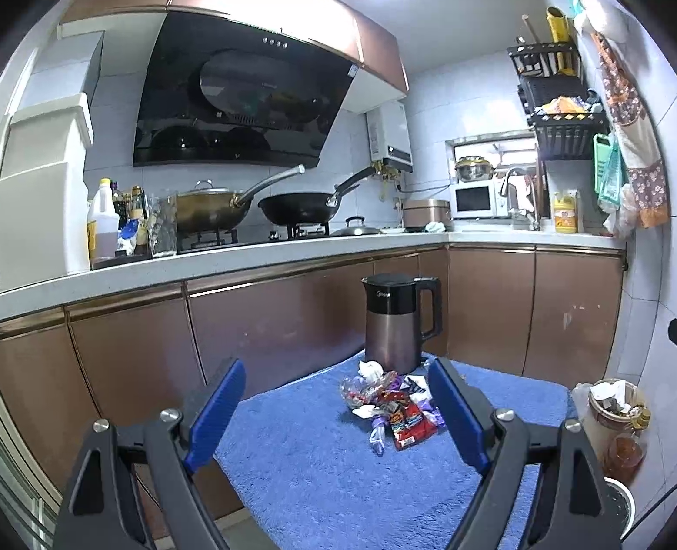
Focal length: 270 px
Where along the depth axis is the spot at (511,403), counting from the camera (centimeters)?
about 42.2 cm
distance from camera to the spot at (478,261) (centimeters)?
about 113.8 cm
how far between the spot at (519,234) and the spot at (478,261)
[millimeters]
about 245 mm
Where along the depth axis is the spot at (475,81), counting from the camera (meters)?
about 1.366 m
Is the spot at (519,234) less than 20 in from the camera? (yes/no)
no
